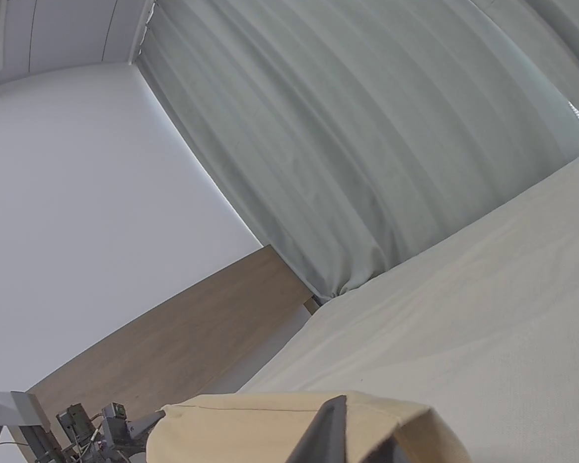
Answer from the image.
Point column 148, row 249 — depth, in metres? 1.26
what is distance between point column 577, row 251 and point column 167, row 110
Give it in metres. 2.18
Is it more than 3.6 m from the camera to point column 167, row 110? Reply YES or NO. NO
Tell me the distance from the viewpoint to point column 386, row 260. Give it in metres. 1.08
